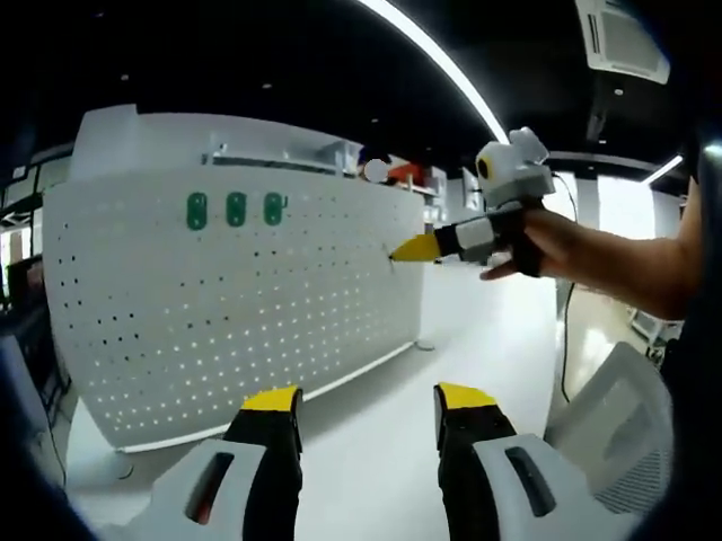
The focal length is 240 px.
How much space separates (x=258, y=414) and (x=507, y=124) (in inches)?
174.55

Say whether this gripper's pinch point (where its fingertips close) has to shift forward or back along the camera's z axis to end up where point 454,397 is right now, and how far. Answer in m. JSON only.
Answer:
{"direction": "back", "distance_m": 0.035}

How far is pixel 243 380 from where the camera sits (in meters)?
0.290

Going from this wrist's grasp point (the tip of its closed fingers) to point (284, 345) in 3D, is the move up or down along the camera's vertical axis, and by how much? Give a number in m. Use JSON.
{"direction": "down", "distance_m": 0.054}

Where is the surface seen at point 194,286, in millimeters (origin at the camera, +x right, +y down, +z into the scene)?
(-204, 13, 235)

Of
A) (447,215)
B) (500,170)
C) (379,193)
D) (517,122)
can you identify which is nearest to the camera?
(500,170)

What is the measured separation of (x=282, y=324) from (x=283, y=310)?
0.021 meters

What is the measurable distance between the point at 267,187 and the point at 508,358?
1.940 feet

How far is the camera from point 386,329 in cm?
50.2

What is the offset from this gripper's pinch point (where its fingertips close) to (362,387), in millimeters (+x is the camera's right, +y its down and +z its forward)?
(-1, 160, 294)

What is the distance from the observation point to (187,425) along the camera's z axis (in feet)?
0.728

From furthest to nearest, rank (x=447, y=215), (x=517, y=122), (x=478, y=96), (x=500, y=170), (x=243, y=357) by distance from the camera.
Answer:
(x=447, y=215) > (x=517, y=122) > (x=478, y=96) > (x=243, y=357) > (x=500, y=170)

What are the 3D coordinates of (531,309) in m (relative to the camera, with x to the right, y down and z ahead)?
(0.667, 0.134, 0.781)

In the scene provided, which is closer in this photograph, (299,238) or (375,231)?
(299,238)

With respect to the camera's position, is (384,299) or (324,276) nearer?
(324,276)

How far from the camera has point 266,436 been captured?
62mm

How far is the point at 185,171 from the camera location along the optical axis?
20.3 cm

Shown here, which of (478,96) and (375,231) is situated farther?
(478,96)

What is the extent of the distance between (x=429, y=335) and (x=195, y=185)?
2.059ft

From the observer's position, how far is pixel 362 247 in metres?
0.423

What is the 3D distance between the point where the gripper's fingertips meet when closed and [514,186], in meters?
0.193

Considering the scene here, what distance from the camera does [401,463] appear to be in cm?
23.7

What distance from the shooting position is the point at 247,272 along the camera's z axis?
11.21 inches

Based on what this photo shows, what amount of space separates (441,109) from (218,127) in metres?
2.992

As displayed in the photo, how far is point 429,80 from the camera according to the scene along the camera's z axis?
2.089 metres

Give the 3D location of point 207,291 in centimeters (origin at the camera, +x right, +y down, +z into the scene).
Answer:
(-19.3, 1.9, 24.8)

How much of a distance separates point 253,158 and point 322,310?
2278 millimetres
